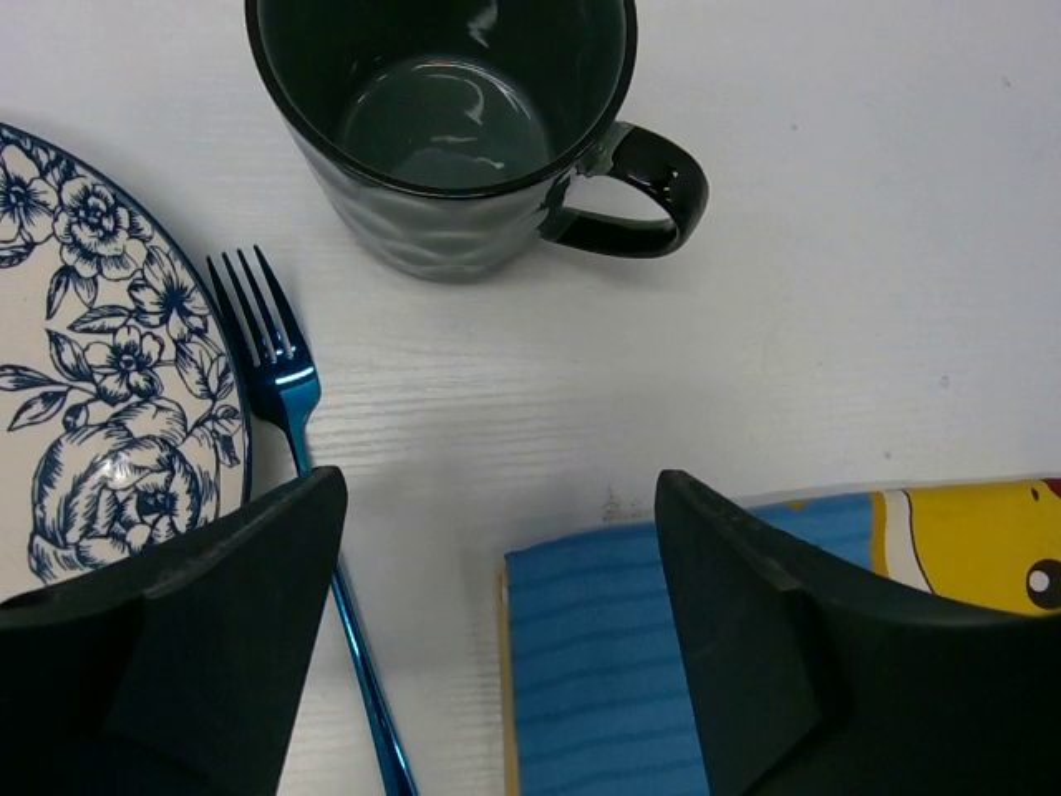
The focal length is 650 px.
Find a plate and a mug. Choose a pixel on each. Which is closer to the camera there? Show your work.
Plate: pixel (123, 431), depth ≈ 20.2 cm
Mug: pixel (448, 120), depth ≈ 22.7 cm
Depths: 20.2 < 22.7
Answer: plate
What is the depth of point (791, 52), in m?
0.254
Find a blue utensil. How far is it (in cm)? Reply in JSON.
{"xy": [277, 372], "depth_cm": 21.4}
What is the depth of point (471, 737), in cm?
21.9
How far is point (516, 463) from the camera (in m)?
0.228
